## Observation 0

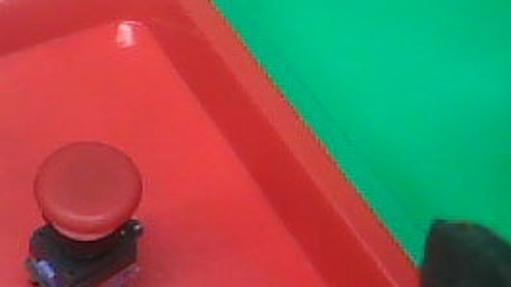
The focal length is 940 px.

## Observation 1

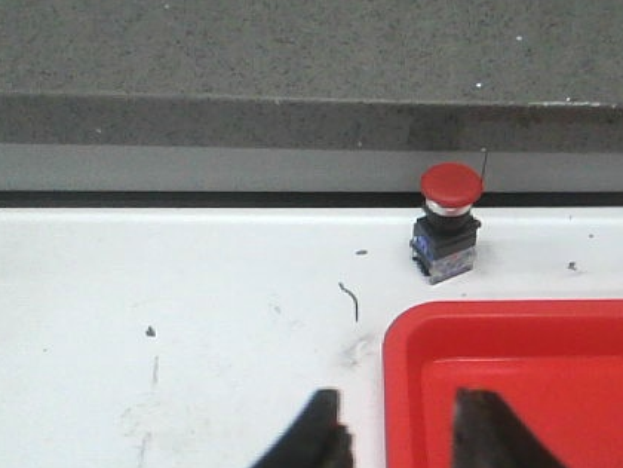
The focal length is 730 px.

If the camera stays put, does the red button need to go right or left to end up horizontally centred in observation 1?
Left
